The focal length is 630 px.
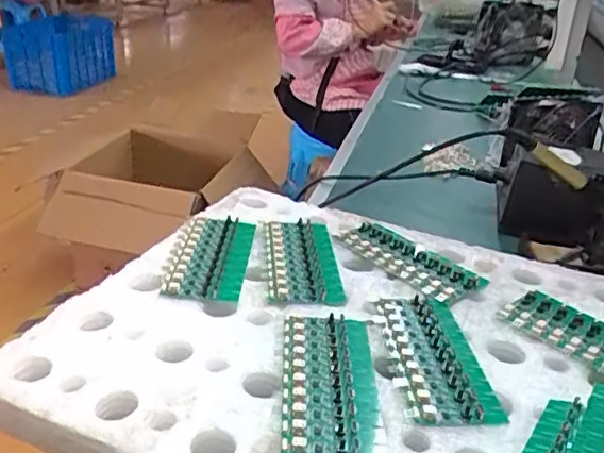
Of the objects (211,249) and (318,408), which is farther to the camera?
(211,249)

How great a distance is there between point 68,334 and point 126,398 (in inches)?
3.24

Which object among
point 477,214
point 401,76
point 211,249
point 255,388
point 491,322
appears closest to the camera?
point 255,388

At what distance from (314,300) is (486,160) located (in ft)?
1.742

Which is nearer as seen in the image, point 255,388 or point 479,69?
point 255,388

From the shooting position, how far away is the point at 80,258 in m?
1.940

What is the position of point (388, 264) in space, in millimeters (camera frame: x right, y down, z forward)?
(78, 34, 562)

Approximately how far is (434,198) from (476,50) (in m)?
0.929

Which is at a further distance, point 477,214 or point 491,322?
point 477,214

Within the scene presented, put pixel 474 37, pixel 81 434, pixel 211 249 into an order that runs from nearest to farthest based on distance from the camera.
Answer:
pixel 81 434 → pixel 211 249 → pixel 474 37

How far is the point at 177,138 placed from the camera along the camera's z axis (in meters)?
2.102

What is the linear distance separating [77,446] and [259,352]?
0.131 m

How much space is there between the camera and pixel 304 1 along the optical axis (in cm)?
175.8

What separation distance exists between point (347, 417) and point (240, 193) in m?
0.344

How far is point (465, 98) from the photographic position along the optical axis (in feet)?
4.457

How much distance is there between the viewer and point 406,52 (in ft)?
5.832

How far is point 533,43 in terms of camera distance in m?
1.414

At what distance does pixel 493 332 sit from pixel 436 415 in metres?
0.121

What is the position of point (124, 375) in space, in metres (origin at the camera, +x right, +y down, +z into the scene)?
(-0.117, 0.099, 0.416)

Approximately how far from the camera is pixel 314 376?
42.2 centimetres

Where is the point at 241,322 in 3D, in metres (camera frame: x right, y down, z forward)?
(-0.045, 0.073, 0.474)

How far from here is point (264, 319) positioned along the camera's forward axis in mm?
477

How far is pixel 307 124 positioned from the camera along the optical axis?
192.5 centimetres
